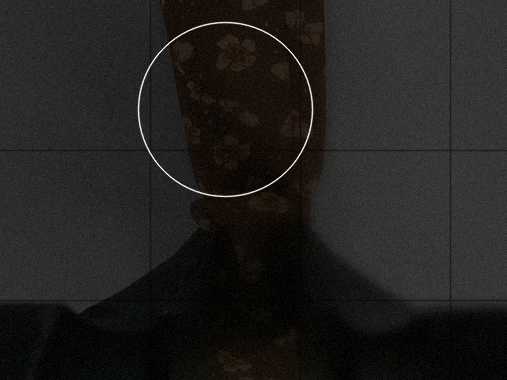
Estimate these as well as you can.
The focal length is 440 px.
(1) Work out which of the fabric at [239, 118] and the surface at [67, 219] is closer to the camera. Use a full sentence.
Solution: Of the surface at [67, 219] and the fabric at [239, 118], the one nearer the lens is the fabric at [239, 118].
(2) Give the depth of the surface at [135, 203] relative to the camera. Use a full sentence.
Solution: The surface at [135, 203] lies at roughly 15 cm from the camera.
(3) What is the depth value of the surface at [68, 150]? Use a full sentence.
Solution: From where the picture was taken, the surface at [68, 150] is about 14 cm away.
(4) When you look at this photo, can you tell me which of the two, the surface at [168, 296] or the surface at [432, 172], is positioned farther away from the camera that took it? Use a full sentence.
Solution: Measured from the camera, the farther of the surface at [168, 296] and the surface at [432, 172] is the surface at [432, 172].
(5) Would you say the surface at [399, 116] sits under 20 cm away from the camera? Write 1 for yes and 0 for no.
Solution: 1
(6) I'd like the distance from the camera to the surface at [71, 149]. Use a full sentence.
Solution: In this image, the depth of the surface at [71, 149] is roughly 14 cm.
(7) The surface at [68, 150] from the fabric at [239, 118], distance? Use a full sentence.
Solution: The Euclidean distance from the surface at [68, 150] to the fabric at [239, 118] measures 6 cm.
